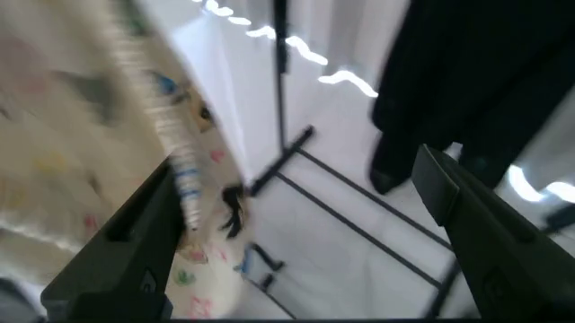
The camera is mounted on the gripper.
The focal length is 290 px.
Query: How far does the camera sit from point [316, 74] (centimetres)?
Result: Around 144.8 centimetres.
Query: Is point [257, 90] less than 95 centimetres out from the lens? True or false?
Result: false
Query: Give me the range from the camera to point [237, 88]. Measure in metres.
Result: About 1.404 metres.
